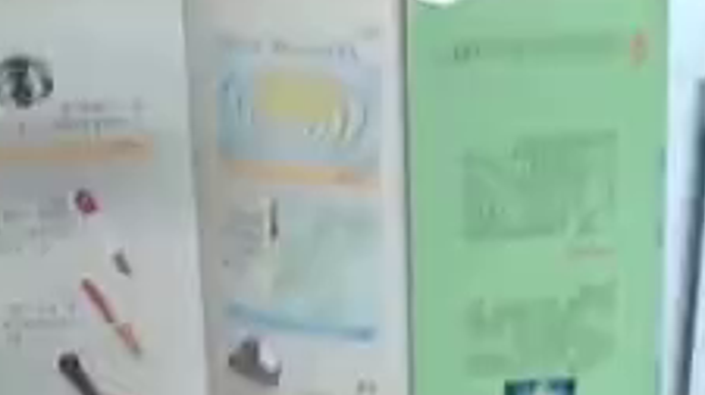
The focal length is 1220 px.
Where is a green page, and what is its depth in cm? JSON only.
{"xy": [534, 54], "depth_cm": 40.8}
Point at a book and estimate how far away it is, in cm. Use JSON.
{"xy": [145, 233], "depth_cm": 47.2}
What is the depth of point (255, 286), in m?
0.451
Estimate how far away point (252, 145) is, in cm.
44.0
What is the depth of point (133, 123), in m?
0.464
